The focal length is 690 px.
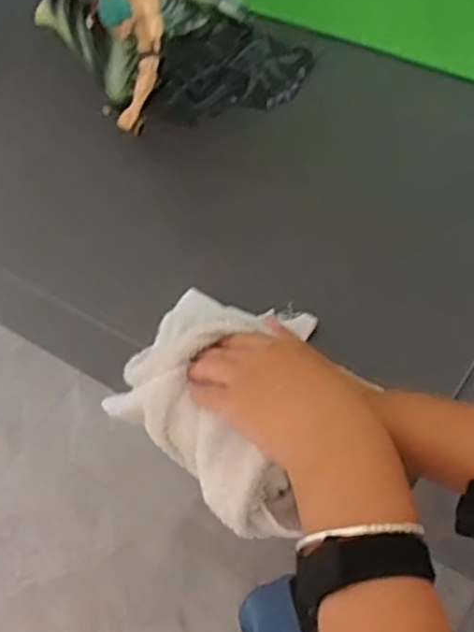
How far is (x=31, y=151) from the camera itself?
24.02 inches

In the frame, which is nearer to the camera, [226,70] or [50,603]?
[226,70]

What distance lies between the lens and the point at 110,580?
3.555ft

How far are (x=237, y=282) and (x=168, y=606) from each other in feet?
2.133

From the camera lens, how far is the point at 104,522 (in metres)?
1.135

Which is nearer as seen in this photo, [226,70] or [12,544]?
[226,70]

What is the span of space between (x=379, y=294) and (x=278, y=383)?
9.96 inches

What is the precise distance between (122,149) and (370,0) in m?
0.244

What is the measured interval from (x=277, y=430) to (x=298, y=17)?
0.461 m

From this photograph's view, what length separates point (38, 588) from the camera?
3.576 feet

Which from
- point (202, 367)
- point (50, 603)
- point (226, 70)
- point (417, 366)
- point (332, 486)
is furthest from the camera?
point (50, 603)

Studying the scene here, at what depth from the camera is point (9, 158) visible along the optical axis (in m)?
0.606

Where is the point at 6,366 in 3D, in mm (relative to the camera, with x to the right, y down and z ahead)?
(-445, 99, 1316)

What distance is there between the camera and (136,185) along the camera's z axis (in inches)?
24.89

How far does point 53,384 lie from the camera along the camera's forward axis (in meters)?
1.272

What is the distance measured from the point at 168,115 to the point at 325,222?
6.59 inches

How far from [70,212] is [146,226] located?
6.7cm

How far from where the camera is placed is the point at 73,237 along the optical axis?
62.5 centimetres

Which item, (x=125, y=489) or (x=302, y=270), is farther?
(x=125, y=489)

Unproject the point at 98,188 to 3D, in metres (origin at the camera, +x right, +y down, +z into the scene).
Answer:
(-0.121, -0.107, 0.627)

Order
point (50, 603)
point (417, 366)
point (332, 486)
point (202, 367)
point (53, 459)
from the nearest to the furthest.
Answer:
point (332, 486), point (202, 367), point (417, 366), point (50, 603), point (53, 459)

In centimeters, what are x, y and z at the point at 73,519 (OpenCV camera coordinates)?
(-28.6, 35.4, 115.0)

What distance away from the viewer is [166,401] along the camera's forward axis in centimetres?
46.5
